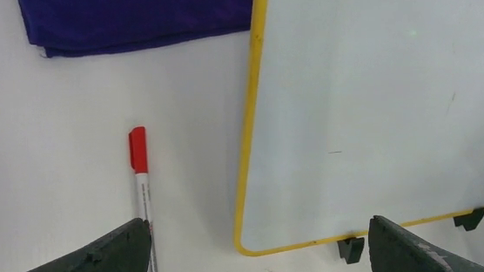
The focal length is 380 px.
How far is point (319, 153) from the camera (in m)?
0.27
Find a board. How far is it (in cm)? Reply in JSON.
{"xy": [434, 73], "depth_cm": 25.2}
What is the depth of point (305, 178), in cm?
28.1
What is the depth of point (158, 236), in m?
0.32
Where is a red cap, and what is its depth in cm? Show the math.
Pixel: (137, 136)
Opposite edges: (136, 127), (139, 172)
Size in pixels = sqrt((139 - 136)^2 + (172 - 127)^2) = 45 px
True size ≈ 3.9 cm
Distance from the camera = focal length * true size / size in pixels = 380 * 3.9 / 45 = 32.9 cm
